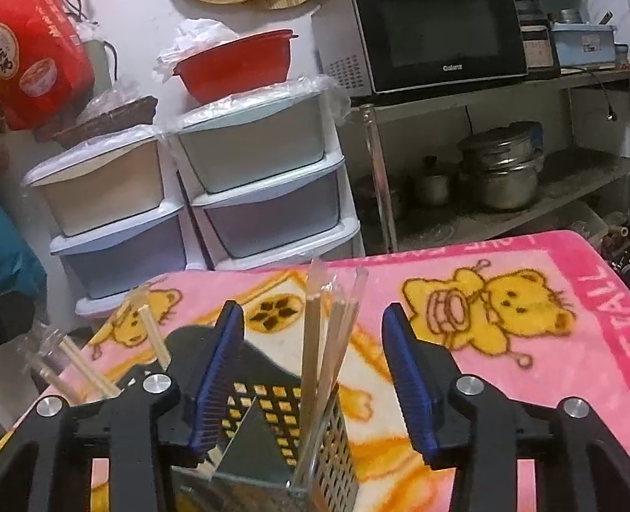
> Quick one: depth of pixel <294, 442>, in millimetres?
257 millimetres
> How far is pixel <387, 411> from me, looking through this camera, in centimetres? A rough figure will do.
32 centimetres
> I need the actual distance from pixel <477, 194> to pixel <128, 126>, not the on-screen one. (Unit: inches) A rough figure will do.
36 inches
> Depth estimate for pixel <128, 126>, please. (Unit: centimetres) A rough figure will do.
69 centimetres
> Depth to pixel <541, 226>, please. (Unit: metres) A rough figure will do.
1.05 metres
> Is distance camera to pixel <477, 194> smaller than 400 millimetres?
No
